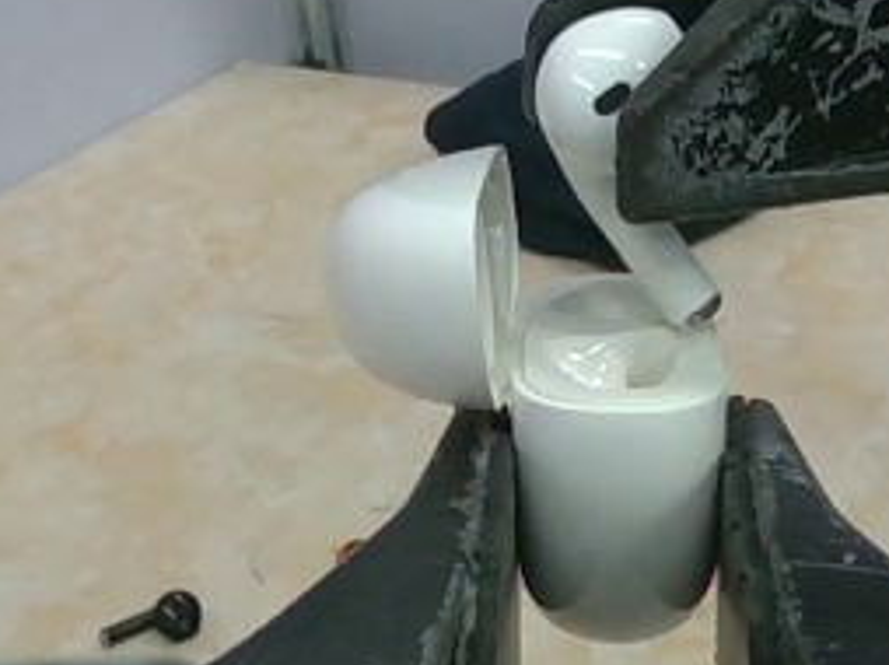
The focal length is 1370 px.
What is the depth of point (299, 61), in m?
0.987
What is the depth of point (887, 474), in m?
0.502
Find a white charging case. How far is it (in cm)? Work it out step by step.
Location: (617, 393)
Opposite edges: (407, 171), (710, 579)
Apparent size = √((710 − 407)² + (579 − 171)²) = 508 px
Real size ≈ 4.7 cm
Distance = focal length × real size / apparent size = 1370 × 4.7 / 508 = 12.7 cm
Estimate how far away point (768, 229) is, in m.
0.678
